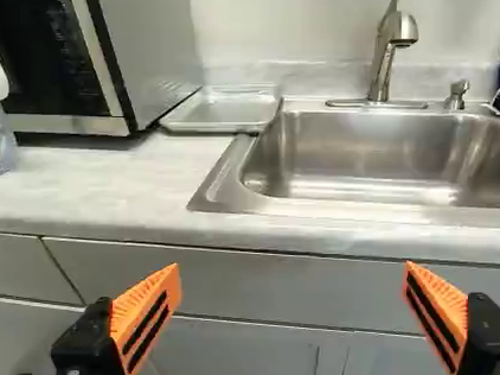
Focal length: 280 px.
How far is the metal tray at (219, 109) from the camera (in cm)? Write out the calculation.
True span ~ 24.4 cm
Endpoints: (174, 109), (277, 109)
Span in the image = 277 - 174 = 103 px
Depth = focal length * true span / span in the image = 280 * 24.4 / 103 = 66.3 cm
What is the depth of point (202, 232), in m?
0.356
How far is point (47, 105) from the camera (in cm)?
48.7
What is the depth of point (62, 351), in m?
0.102
